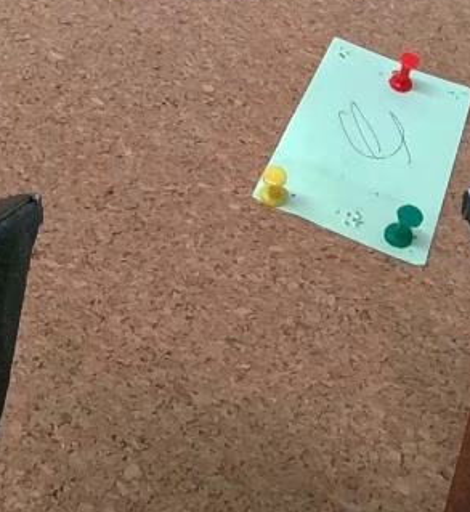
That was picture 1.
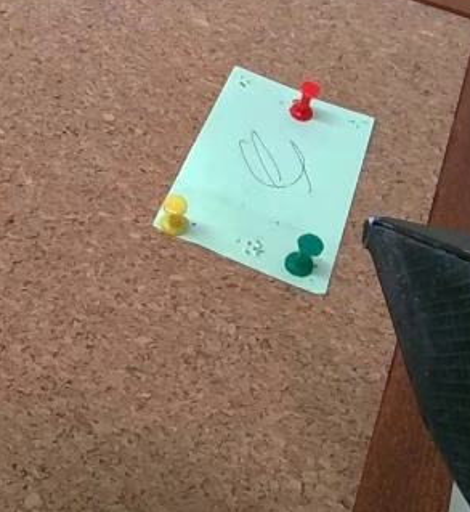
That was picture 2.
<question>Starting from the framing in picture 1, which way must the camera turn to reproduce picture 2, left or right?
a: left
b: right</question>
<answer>b</answer>
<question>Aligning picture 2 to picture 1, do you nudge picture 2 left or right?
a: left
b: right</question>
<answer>b</answer>
